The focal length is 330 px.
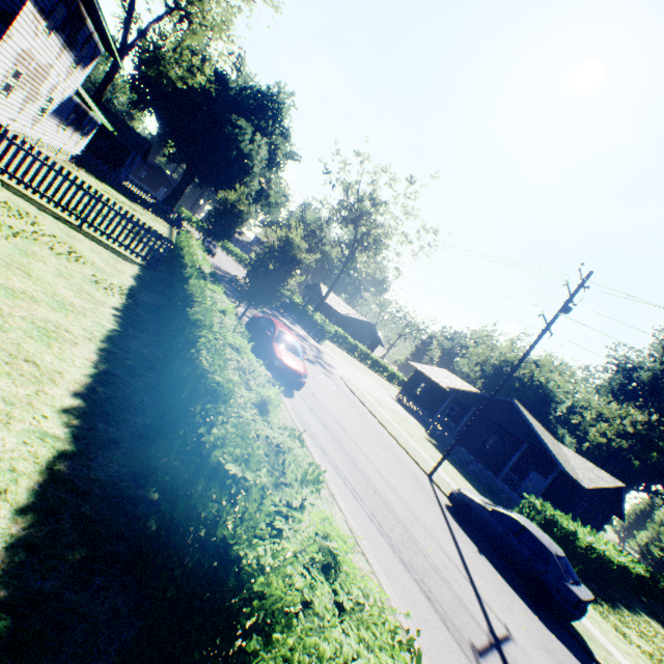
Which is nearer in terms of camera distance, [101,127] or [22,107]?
[22,107]

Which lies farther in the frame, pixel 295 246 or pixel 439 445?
pixel 439 445

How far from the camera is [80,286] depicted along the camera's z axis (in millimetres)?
8391

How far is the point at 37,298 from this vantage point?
21.7 feet

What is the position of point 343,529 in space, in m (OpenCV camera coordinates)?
(0.23, 3.85, 6.46)

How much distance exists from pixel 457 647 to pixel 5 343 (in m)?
8.86

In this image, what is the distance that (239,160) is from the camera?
48.4 m

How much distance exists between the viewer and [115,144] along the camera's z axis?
36531 millimetres

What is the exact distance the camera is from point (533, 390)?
5634cm

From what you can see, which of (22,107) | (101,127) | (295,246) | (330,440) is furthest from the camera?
(101,127)

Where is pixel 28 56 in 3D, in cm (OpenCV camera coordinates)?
(-1409, -1279, 1541)

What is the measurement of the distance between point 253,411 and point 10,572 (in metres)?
2.44

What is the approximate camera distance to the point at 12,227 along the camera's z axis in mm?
8695

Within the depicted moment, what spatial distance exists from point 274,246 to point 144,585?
12.7 meters

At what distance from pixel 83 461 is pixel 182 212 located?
77.7 meters

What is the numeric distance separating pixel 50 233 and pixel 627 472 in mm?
80437

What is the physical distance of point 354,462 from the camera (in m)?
10.5

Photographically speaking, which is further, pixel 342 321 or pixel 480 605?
pixel 342 321

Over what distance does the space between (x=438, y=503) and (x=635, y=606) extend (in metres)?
23.2

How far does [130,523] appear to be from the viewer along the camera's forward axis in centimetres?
379

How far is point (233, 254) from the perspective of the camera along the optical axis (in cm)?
7281

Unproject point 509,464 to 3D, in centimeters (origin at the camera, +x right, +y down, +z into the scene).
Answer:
(1319, 981, 2461)

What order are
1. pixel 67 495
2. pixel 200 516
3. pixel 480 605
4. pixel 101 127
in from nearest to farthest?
pixel 200 516 → pixel 67 495 → pixel 480 605 → pixel 101 127
